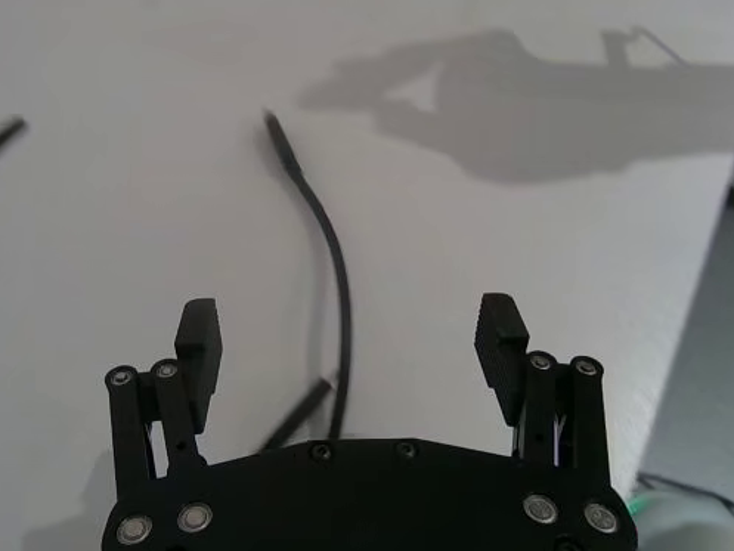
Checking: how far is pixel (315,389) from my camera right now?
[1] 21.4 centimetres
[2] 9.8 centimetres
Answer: 1
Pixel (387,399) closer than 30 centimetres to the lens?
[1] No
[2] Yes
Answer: 2
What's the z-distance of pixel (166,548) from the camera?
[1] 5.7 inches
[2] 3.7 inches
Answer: 2
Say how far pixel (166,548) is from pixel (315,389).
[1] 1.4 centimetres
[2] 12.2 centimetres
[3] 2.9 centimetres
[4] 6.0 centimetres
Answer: 2
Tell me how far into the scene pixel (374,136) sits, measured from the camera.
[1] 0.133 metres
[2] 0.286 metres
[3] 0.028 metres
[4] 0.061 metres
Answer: 2
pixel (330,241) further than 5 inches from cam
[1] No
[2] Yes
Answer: 2
